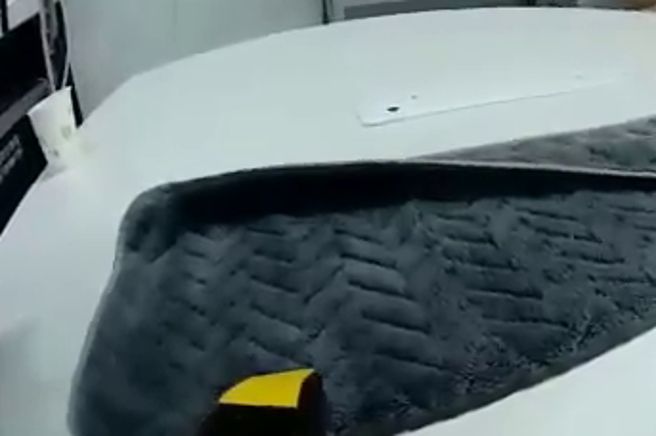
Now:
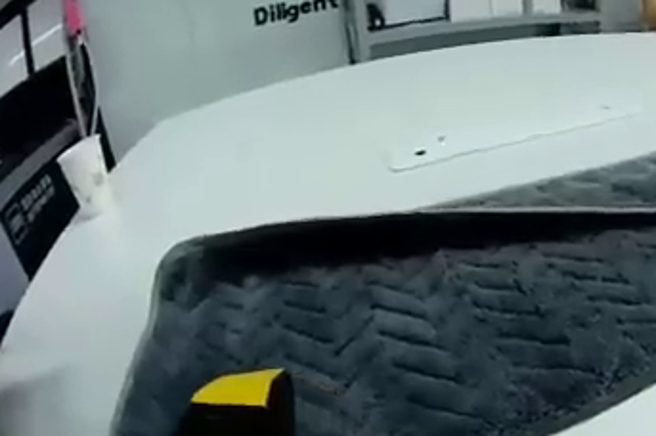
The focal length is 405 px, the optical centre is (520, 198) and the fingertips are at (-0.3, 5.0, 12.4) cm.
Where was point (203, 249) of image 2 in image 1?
[171, 196]
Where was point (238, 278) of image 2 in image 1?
[204, 227]
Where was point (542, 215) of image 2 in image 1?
[514, 170]
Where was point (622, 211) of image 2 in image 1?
[594, 172]
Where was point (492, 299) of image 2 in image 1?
[463, 251]
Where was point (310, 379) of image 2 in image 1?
[276, 330]
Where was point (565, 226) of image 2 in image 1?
[536, 183]
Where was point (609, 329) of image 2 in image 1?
[581, 286]
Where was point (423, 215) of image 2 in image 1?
[397, 164]
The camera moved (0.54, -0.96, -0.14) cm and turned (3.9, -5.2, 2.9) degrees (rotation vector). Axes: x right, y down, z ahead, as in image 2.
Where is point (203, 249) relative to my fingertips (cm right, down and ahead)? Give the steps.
Match in image 1: (171, 196)
Lens distortion: too large to triangulate
Depth by eye ≈ 17.9 cm
Right of the camera ≈ -18.3 cm
Down from the camera ≈ 3.0 cm
From the fingertips = (right, down, depth) − fingertips = (-18.3, 3.0, 17.9) − (-0.3, 5.0, 12.4) = (-18.0, -2.0, 5.5) cm
Between the fingers? no
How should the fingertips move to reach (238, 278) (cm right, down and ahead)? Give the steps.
Match in image 1: (204, 227)
Lens distortion: too large to triangulate
Depth by eye ≈ 18.8 cm
Right of the camera ≈ -16.2 cm
Down from the camera ≈ 4.6 cm
From the fingertips = (right, down, depth) − fingertips = (-16.2, 4.6, 18.8) − (-0.3, 5.0, 12.4) = (-15.9, -0.4, 6.4) cm
Between the fingers? no
